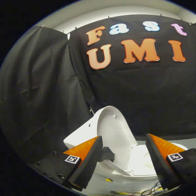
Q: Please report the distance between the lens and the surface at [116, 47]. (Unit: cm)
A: 87.5 cm
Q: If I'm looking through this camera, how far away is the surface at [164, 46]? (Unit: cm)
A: 61.9 cm
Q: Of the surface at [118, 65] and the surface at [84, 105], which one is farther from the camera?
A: The surface at [84, 105]
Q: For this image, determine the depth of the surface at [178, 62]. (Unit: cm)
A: 58.9 cm
